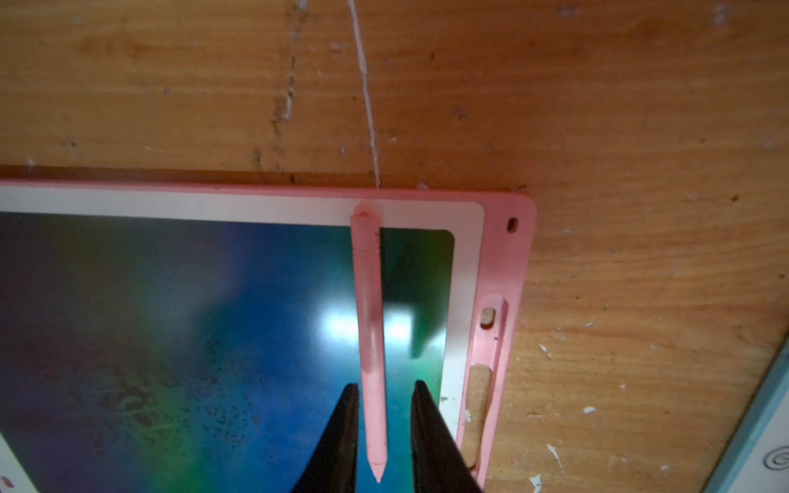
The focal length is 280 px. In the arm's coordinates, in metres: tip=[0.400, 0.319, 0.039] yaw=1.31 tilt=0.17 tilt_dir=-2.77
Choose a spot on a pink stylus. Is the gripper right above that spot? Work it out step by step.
Pink stylus: at (365, 221)
Going straight down, the gripper lands at: (393, 360)
Gap right in the picture: about -0.011 m
Gap up in the picture: about 0.055 m
Picture right, in the arm's axes = (cos(yaw), sin(yaw)) = (cos(1.31), sin(1.31)) = (0.258, 0.966)
Picture up, in the arm's axes = (-sin(yaw), cos(yaw)) = (-0.966, 0.258)
Move = gap right * picture right + gap up * picture up = -0.011 * (0.258, 0.966) + 0.055 * (-0.966, 0.258) = (-0.056, 0.004) m
New position = tip + move = (0.400, 0.319) + (-0.056, 0.004) = (0.344, 0.323) m
Distance to move = sqrt((-0.056)^2 + 0.004^2) = 0.056 m
Lined up (within 0.02 m)? 0.056 >= 0.02, so no
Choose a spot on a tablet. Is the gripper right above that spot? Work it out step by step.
Tablet: at (179, 336)
Going straight down, the gripper lands at: (393, 360)
Gap right in the picture: about -0.092 m
Gap up in the picture: about 0.004 m
Picture right, in the arm's axes = (cos(yaw), sin(yaw)) = (cos(1.31), sin(1.31)) = (0.258, 0.966)
Picture up, in the arm's axes = (-sin(yaw), cos(yaw)) = (-0.966, 0.258)
Move = gap right * picture right + gap up * picture up = -0.092 * (0.258, 0.966) + 0.004 * (-0.966, 0.258) = (-0.028, -0.088) m
New position = tip + move = (0.400, 0.319) + (-0.028, -0.088) = (0.372, 0.231) m
Distance to move = sqrt((-0.028)^2 + (-0.088)^2) = 0.092 m
Lined up (within 0.02 m)? 0.092 >= 0.02, so no
